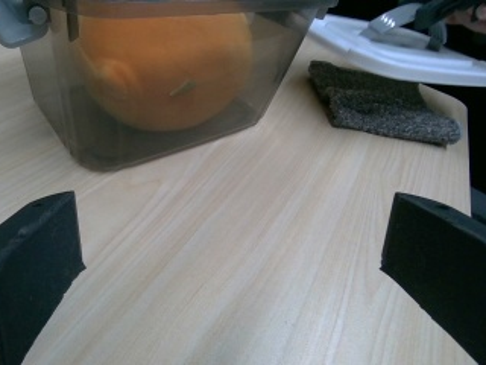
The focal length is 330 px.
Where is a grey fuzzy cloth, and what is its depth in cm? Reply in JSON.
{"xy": [375, 102], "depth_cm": 39.2}
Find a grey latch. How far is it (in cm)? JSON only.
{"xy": [17, 20], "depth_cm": 16.0}
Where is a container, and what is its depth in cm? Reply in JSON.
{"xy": [155, 73], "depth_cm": 20.4}
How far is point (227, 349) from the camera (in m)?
0.18
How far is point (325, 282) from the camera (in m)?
0.22
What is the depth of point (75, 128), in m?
0.22
